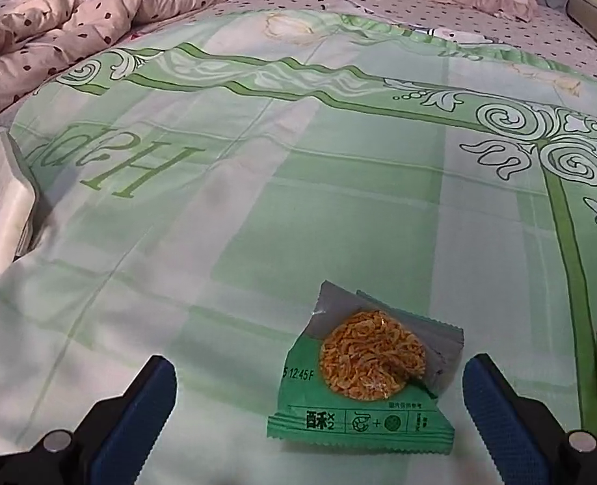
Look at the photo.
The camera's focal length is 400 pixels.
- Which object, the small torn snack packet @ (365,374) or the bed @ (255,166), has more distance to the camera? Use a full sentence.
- In terms of distance to the camera, between the small torn snack packet @ (365,374) and the bed @ (255,166) the larger belongs to the bed.
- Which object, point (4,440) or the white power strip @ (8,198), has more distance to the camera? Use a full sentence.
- In terms of distance to the camera, between point (4,440) and the white power strip @ (8,198) the larger belongs to the white power strip @ (8,198).
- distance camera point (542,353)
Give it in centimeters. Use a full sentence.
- The range from the camera to point (542,353) is 18.1 centimeters.
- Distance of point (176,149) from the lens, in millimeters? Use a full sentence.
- The estimated depth of point (176,149) from the camera is 320 millimeters.
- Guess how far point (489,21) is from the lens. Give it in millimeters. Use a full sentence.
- Seen from the camera, point (489,21) lies at a depth of 930 millimeters.
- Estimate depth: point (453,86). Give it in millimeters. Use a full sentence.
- The estimated depth of point (453,86) from the camera is 416 millimeters.
